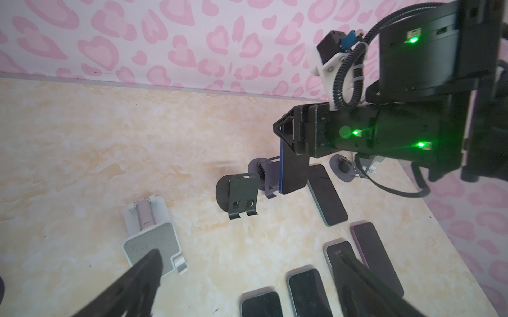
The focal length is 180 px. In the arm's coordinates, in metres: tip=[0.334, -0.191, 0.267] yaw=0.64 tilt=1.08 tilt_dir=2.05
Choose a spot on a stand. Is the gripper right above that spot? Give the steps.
Stand: at (270, 178)
Spot straight below the gripper: (200, 278)
Error right in the image ~ 0.121 m
Error up in the image ~ 0.173 m
Image right, in the arm's axes = (cos(yaw), sin(yaw)) = (cos(0.64), sin(0.64)) = (0.802, 0.597)
Image up, in the arm's axes = (-sin(yaw), cos(yaw)) = (-0.597, 0.802)
Move = error right * image right + error up * image up = 0.121 * (0.802, 0.597) + 0.173 * (-0.597, 0.802) = (-0.006, 0.211) m
New position = tip + move = (0.334, -0.191) + (-0.006, 0.211) = (0.328, 0.020) m
Length of the move = sqrt((-0.006)**2 + 0.211**2) = 0.211 m
Lined up (within 0.02 m)? 0.211 >= 0.02, so no
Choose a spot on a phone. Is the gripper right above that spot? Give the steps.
Phone: at (294, 169)
Spot straight below the gripper: (200, 278)
Error right in the image ~ 0.145 m
Error up in the image ~ 0.165 m
Image right, in the arm's axes = (cos(yaw), sin(yaw)) = (cos(0.64), sin(0.64)) = (0.802, 0.597)
Image up, in the arm's axes = (-sin(yaw), cos(yaw)) = (-0.597, 0.802)
Move = error right * image right + error up * image up = 0.145 * (0.802, 0.597) + 0.165 * (-0.597, 0.802) = (0.018, 0.219) m
New position = tip + move = (0.334, -0.191) + (0.018, 0.219) = (0.352, 0.028) m
Length of the move = sqrt(0.018**2 + 0.219**2) = 0.220 m
Lined up (within 0.02 m)? 0.220 >= 0.02, so no
